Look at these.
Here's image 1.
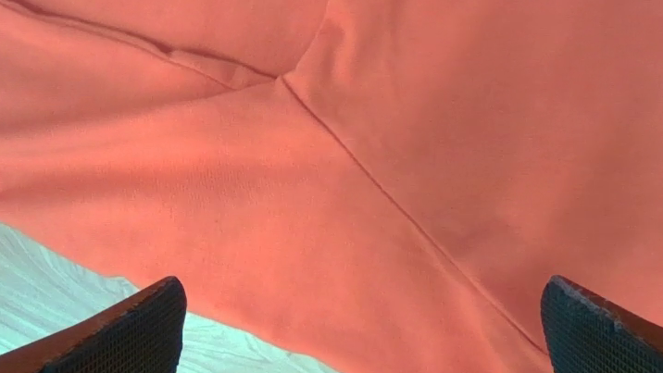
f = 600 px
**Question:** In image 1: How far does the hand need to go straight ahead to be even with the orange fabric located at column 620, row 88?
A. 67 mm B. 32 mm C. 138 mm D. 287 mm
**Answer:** A. 67 mm

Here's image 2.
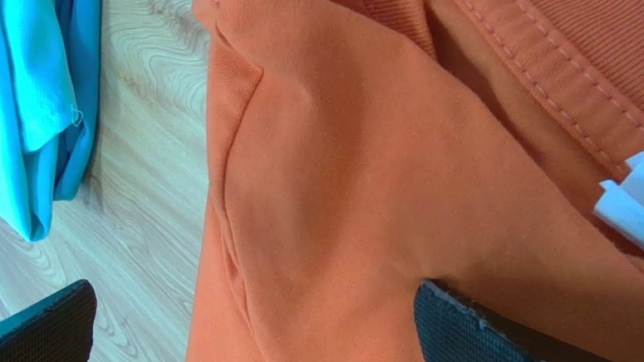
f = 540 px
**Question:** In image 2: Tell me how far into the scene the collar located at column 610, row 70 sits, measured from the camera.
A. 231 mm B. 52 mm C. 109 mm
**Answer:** C. 109 mm

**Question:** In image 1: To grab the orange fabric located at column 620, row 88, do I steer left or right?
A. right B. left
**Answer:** A. right

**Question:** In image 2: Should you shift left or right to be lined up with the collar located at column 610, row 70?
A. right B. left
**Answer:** A. right

